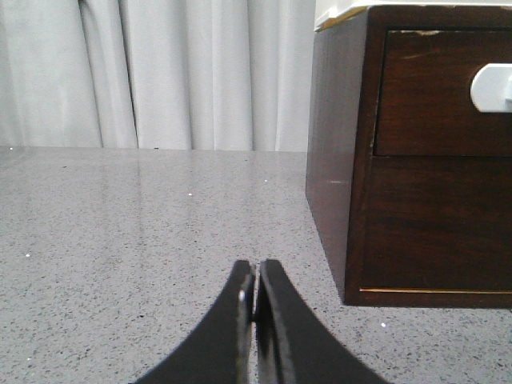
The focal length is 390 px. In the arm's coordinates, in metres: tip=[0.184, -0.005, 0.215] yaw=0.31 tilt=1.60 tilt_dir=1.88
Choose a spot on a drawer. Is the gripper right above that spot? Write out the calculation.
Drawer: at (427, 118)
Spot straight below the gripper: below the picture
Error right in the picture ≈ 0.113 m
Error up in the picture ≈ 0.156 m
Picture right, in the arm's axes = (cos(yaw), sin(yaw)) = (cos(0.31), sin(0.31)) = (0.952, 0.305)
Picture up, in the arm's axes = (-sin(yaw), cos(yaw)) = (-0.305, 0.952)
Move = error right × picture right + error up × picture up = 0.113 × (0.952, 0.305) + 0.156 × (-0.305, 0.952) = (0.060, 0.183) m
Goal = tip + move = (0.184, -0.005) + (0.060, 0.183) = (0.244, 0.178) m
Length of the move = √(0.060² + 0.183²) = 0.193 m
Lined up (within 0.02 m)? 0.193 ≥ 0.02, so no
